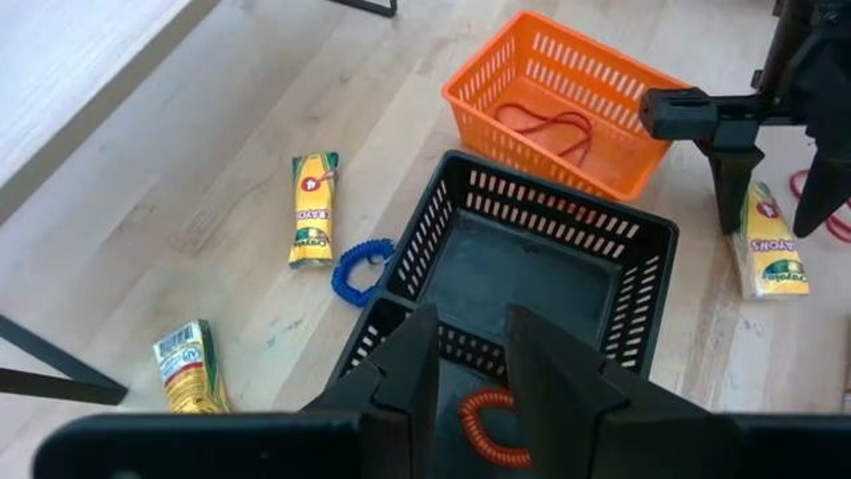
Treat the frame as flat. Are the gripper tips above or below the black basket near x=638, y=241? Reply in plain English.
The gripper tips appear below the black basket near x=638, y=241 in the frame.

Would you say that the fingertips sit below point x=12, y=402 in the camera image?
No.

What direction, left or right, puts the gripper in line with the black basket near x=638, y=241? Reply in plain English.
Going by the photo, right.

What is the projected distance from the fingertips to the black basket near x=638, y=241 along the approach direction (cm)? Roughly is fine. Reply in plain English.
Roughly 17 cm ahead of the tips.

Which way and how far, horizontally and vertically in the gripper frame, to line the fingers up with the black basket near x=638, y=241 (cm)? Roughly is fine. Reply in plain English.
It's 13 cm right and 4 cm down in the gripper's frame.

